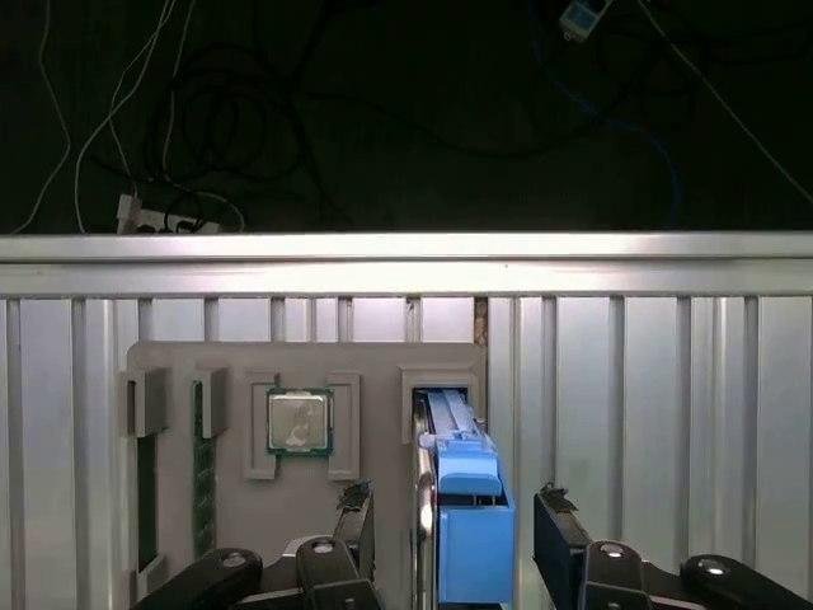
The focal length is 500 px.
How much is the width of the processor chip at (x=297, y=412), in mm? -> ~33 mm
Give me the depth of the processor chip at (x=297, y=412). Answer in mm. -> ~274 mm
